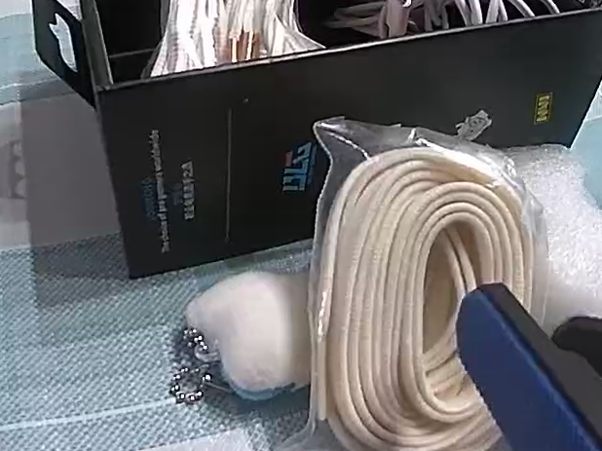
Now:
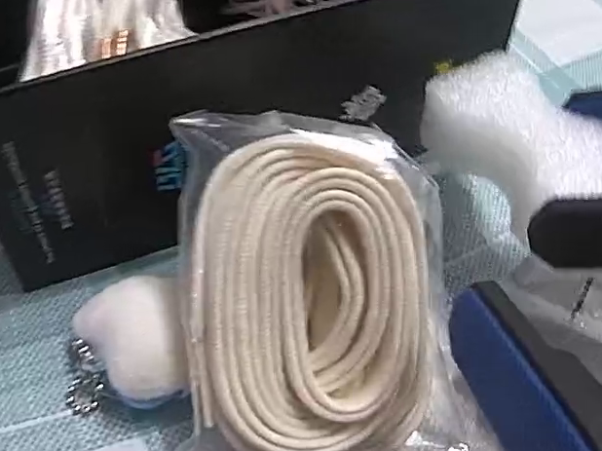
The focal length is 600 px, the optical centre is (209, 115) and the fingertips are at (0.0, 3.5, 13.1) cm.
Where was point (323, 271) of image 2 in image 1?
[440, 278]
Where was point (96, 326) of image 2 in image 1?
[214, 318]
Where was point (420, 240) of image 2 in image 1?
[529, 256]
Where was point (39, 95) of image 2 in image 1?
[184, 88]
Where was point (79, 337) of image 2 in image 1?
[192, 327]
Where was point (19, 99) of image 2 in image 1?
[163, 90]
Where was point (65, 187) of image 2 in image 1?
[196, 179]
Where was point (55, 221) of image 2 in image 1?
[179, 211]
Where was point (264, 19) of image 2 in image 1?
[391, 38]
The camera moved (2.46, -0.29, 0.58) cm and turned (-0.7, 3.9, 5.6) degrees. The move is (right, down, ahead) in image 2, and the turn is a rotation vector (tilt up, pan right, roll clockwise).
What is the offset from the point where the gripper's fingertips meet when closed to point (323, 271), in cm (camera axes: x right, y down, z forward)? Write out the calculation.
Same point in image 1: (440, 278)
Lens distortion: too large to triangulate
Depth: about 13.2 cm
Right of the camera: about 2.6 cm
Down from the camera: about 3.6 cm
From the fingertips = (right, down, depth) - fingertips = (2.6, 3.6, 13.2) - (0.0, 3.5, 13.1) = (2.6, 0.1, 0.1) cm
Between the fingers? maybe
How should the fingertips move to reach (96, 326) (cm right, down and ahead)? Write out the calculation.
Same point in image 1: (214, 318)
Lens distortion: too large to triangulate
Depth: about 14.2 cm
Right of the camera: about -2.8 cm
Down from the camera: about 5.3 cm
From the fingertips = (right, down, depth) - fingertips = (-2.8, 5.3, 14.2) - (0.0, 3.5, 13.1) = (-2.8, 1.8, 1.1) cm
Between the fingers? no
